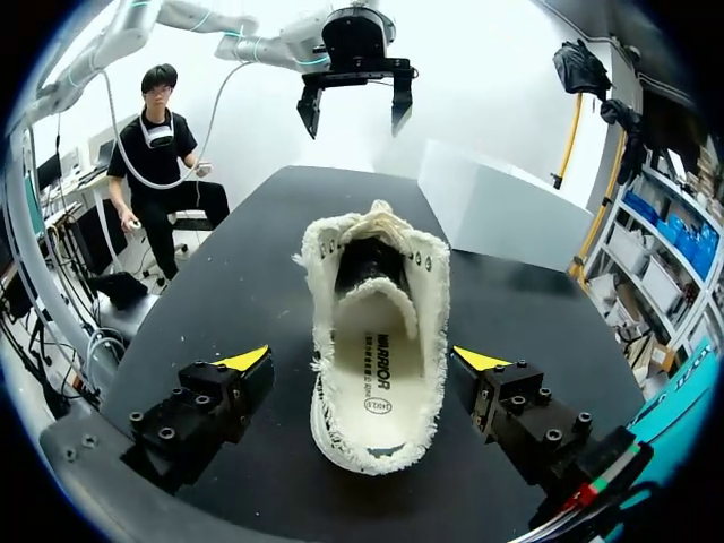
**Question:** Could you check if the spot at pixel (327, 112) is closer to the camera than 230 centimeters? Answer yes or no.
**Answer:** Yes

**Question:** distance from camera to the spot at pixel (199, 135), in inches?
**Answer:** Roughly 48.2 inches

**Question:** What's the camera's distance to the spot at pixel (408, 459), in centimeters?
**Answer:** Roughly 8.6 centimeters

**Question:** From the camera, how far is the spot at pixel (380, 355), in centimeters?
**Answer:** Roughly 16.3 centimeters

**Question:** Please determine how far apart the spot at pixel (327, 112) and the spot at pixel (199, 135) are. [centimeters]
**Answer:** Roughly 96.7 centimeters

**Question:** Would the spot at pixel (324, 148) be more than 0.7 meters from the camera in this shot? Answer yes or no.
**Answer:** Yes

